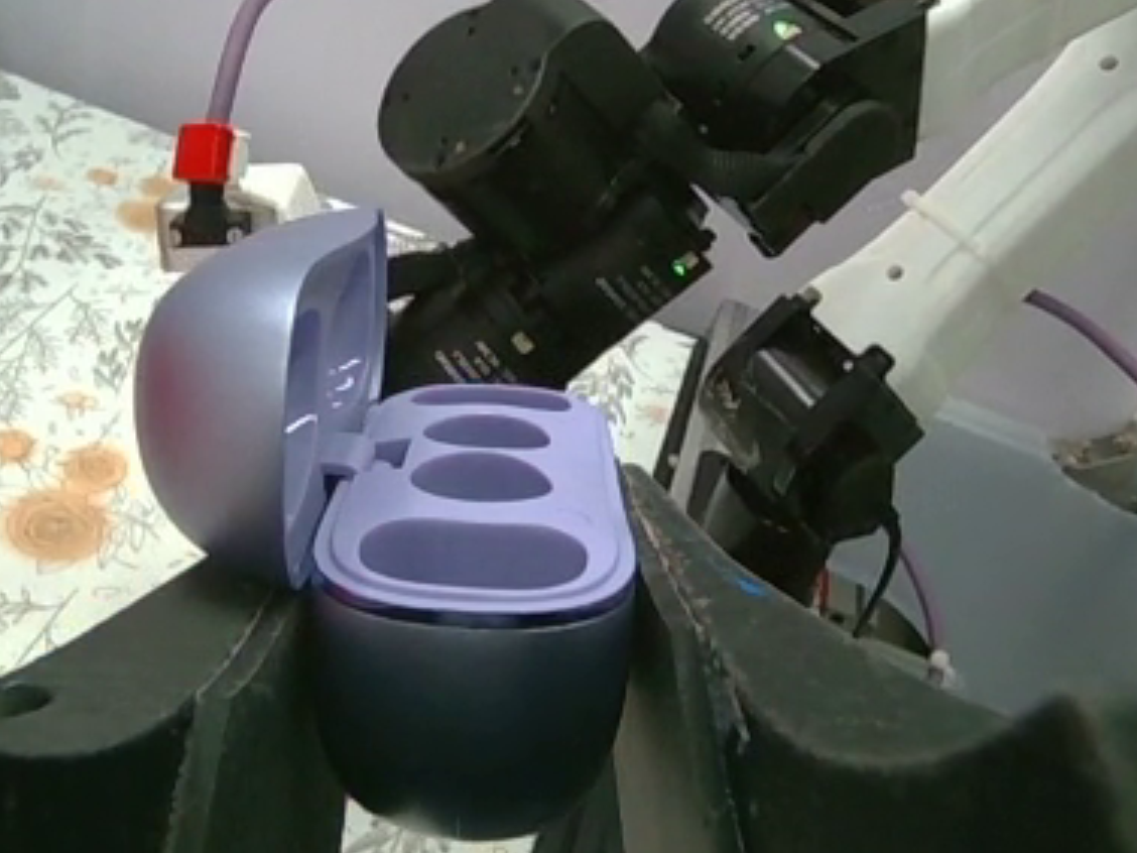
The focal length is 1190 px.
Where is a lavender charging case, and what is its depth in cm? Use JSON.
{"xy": [446, 524], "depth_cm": 9.8}
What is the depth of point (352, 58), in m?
0.824
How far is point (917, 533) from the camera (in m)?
0.678
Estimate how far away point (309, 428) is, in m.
0.098
